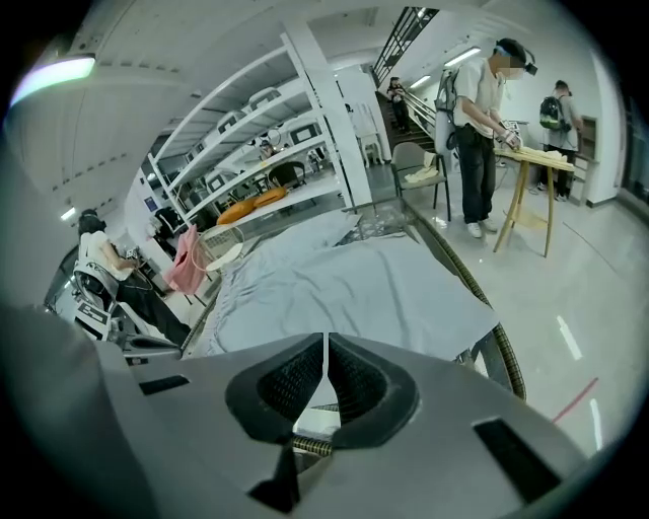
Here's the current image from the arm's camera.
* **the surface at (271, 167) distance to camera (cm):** 172
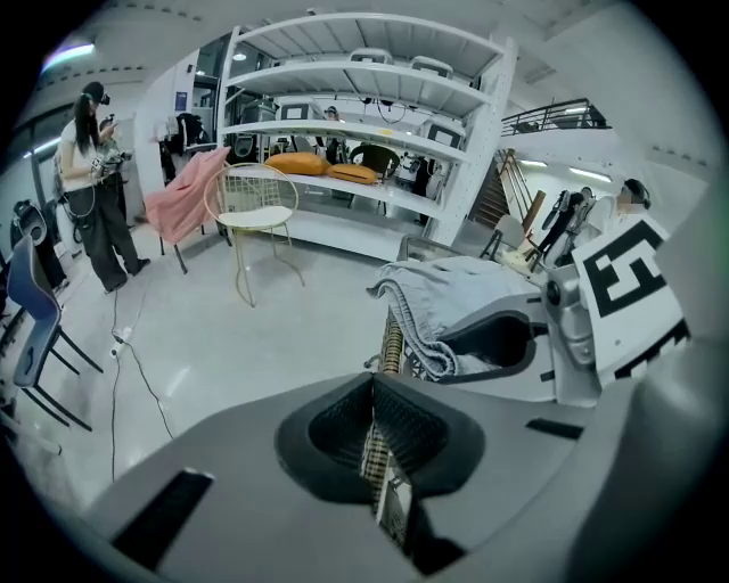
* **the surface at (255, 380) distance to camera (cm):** 66
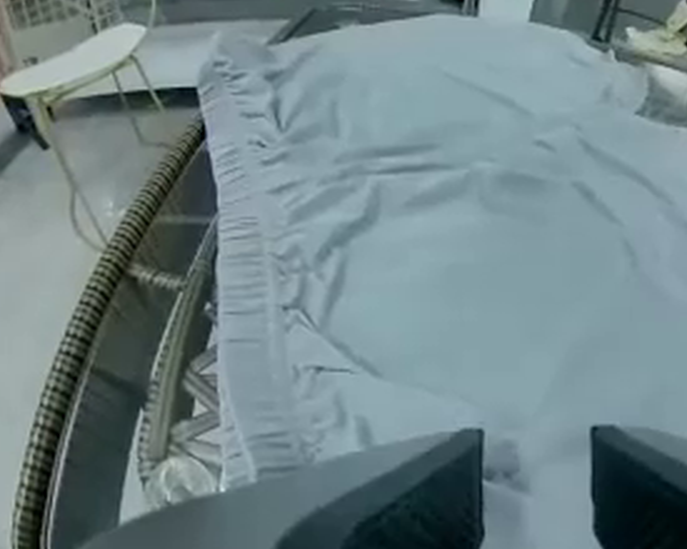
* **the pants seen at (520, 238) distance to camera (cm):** 19
